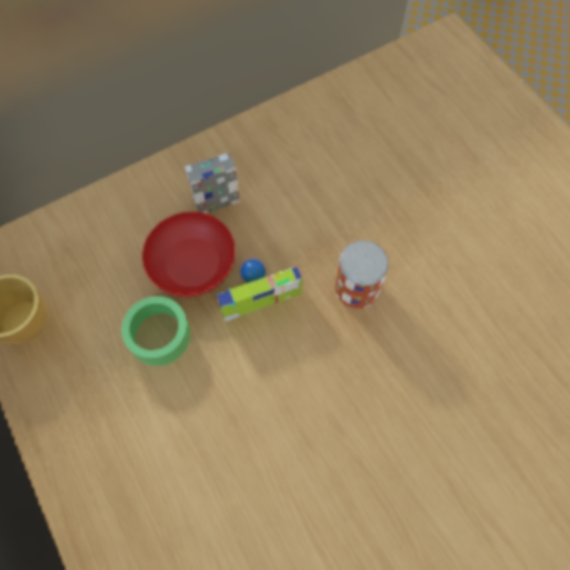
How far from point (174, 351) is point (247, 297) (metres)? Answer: Around 0.137 meters
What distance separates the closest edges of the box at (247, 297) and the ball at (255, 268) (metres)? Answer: Around 0.013 meters
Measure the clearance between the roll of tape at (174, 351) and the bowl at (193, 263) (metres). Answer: Around 0.010 meters
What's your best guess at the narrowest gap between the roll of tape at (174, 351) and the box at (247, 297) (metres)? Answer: Around 0.056 meters
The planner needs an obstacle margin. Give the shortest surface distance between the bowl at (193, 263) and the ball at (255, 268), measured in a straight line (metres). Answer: Around 0.014 meters
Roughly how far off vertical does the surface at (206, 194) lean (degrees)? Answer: Around 0°
